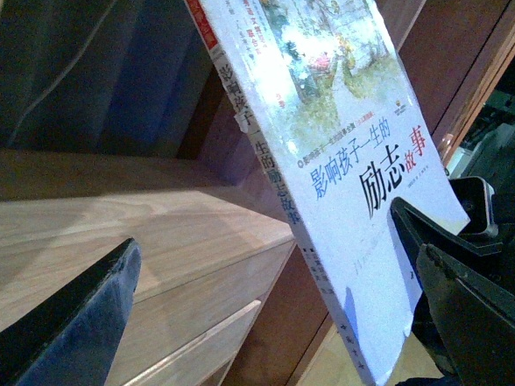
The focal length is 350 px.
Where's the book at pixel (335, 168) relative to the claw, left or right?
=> Pretty sure it's right.
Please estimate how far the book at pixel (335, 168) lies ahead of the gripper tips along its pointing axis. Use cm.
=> Roughly 7.1 centimetres ahead of the tips.
